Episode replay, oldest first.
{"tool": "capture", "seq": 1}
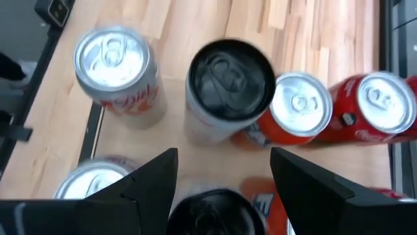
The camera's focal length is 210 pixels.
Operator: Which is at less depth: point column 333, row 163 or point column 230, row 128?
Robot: point column 230, row 128
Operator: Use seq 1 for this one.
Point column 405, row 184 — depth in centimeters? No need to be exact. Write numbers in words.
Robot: forty-five centimetres
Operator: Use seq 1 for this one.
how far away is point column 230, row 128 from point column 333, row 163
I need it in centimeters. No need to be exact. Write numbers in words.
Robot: twenty-three centimetres
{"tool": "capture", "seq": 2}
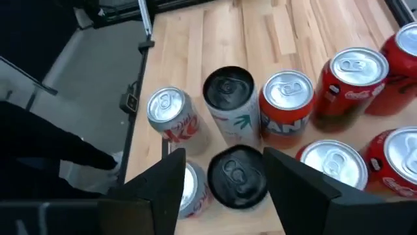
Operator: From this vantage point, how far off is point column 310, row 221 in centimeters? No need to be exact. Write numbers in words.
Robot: seven centimetres
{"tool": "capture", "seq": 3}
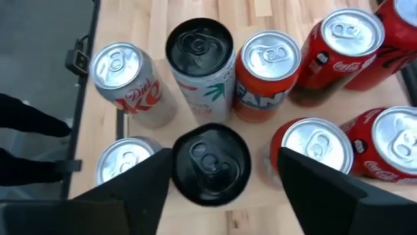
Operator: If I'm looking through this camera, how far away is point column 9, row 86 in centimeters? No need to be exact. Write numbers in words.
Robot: one hundred fifty-six centimetres
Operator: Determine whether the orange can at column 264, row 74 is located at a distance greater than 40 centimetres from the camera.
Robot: nope
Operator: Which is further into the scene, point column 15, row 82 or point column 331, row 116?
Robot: point column 15, row 82
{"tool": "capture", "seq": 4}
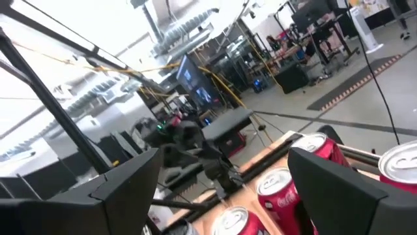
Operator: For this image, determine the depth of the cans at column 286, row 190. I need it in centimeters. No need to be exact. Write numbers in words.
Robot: twenty-five centimetres
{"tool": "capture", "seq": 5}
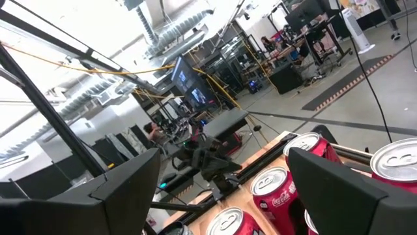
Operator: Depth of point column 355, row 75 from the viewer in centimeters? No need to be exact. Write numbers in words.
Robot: three hundred forty-six centimetres
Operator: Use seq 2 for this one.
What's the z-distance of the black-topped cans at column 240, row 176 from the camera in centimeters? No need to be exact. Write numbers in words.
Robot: eighteen centimetres
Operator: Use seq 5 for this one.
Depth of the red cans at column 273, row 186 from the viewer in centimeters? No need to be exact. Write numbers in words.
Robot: twenty-six centimetres
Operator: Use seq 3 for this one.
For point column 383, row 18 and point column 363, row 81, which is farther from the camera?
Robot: point column 363, row 81
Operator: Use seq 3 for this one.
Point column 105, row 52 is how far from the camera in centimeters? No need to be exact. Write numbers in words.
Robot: twenty-two centimetres
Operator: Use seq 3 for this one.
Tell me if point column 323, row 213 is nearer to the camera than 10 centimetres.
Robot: yep
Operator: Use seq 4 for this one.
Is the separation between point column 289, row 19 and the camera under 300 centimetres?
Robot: nope
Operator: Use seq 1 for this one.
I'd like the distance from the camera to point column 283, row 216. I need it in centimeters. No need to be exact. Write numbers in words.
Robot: fifteen centimetres
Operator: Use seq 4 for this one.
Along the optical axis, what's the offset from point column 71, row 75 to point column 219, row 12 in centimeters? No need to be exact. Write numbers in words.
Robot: one hundred five centimetres
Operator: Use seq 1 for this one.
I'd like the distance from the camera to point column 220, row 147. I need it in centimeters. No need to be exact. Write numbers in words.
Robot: twenty-eight centimetres
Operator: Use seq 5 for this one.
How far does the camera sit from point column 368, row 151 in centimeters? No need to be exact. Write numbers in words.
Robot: one hundred eighty-six centimetres
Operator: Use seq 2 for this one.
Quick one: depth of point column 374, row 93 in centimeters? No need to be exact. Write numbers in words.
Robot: twenty-three centimetres
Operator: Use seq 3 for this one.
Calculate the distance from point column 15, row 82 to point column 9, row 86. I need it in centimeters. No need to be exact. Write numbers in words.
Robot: five centimetres
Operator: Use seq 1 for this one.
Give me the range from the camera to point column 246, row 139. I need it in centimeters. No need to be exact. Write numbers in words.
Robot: twenty-three centimetres
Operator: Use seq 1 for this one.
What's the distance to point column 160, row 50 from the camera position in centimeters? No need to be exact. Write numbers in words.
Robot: forty-five centimetres
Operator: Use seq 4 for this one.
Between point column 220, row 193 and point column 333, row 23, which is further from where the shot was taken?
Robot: point column 333, row 23
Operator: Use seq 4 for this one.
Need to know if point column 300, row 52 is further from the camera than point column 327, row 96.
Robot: yep
